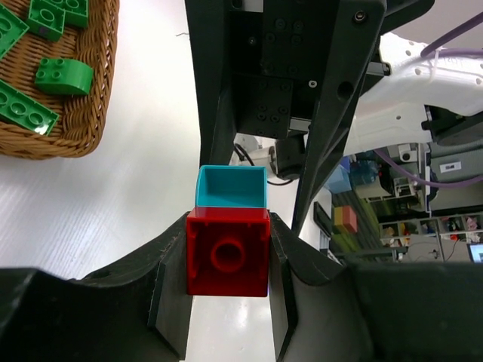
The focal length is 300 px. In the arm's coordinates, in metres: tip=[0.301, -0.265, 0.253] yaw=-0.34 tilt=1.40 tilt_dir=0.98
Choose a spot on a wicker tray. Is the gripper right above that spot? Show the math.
Wicker tray: at (74, 137)
Spot straight below the gripper: (27, 260)
Gap right in the image ≈ -0.002 m
Gap up in the image ≈ 0.120 m
Image right, in the arm's axes = (cos(yaw), sin(yaw)) = (cos(-0.34), sin(-0.34)) = (0.943, -0.333)
Image up, in the arm's axes = (-sin(yaw), cos(yaw)) = (0.333, 0.943)
Move = gap right * image right + gap up * image up = -0.002 * (0.943, -0.333) + 0.120 * (0.333, 0.943) = (0.038, 0.114) m
Target = tip + move = (0.301, -0.265) + (0.038, 0.114) = (0.339, -0.151) m
Distance to move = sqrt(0.038^2 + 0.114^2) = 0.120 m
Lined up (within 0.02 m)? 0.120 >= 0.02, so no
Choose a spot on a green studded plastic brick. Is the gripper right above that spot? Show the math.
Green studded plastic brick: at (64, 77)
Spot straight below the gripper: (27, 260)
Gap right in the image ≈ -0.028 m (as if seen from straight overhead; perspective puts the point's pixel right of the landing spot)
Gap up in the image ≈ 0.178 m
Image right, in the arm's axes = (cos(yaw), sin(yaw)) = (cos(-0.34), sin(-0.34)) = (0.943, -0.333)
Image up, in the arm's axes = (-sin(yaw), cos(yaw)) = (0.333, 0.943)
Move = gap right * image right + gap up * image up = -0.028 * (0.943, -0.333) + 0.178 * (0.333, 0.943) = (0.033, 0.177) m
Target = tip + move = (0.301, -0.265) + (0.033, 0.177) = (0.334, -0.088) m
Distance to move = sqrt(0.033^2 + 0.177^2) = 0.180 m
Lined up (within 0.02 m)? 0.180 >= 0.02, so no
